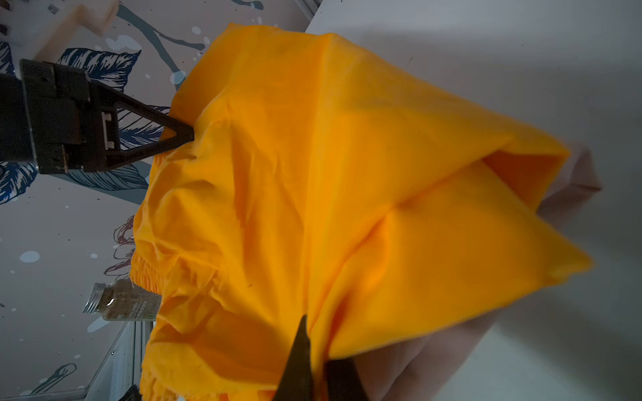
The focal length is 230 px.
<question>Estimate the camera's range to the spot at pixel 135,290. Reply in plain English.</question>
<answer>The depth of the spot at pixel 135,290 is 38.5 cm.</answer>
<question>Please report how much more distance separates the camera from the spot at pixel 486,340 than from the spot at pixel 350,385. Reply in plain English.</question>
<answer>Taking the spot at pixel 350,385 as the reference, the spot at pixel 486,340 is farther away by 7.3 cm.</answer>
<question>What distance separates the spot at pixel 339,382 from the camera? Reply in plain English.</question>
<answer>The distance between the lens and the spot at pixel 339,382 is 6.1 cm.</answer>
